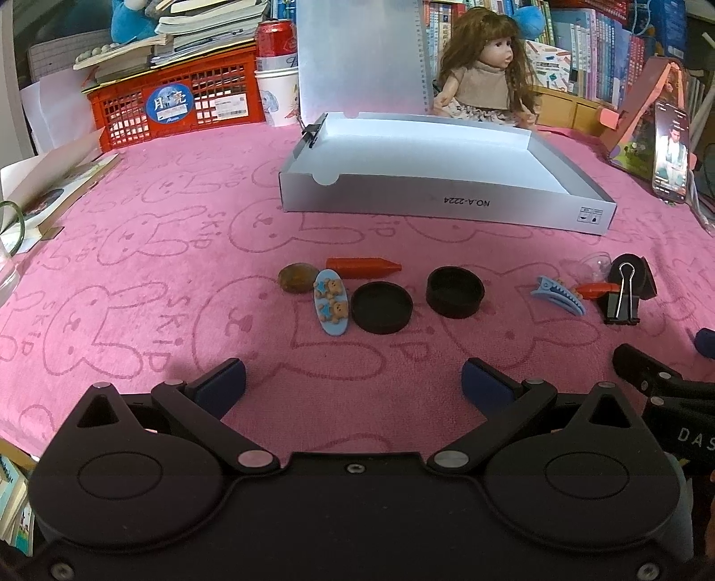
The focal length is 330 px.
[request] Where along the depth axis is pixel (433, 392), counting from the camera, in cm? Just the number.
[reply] 14.9
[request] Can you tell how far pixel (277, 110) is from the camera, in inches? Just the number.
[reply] 18.9
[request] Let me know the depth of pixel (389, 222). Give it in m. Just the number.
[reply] 0.257
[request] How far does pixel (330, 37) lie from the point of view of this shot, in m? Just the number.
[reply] 0.442
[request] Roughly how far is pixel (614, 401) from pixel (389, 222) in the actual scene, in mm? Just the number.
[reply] 210
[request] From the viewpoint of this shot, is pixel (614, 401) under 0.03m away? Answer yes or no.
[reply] No.
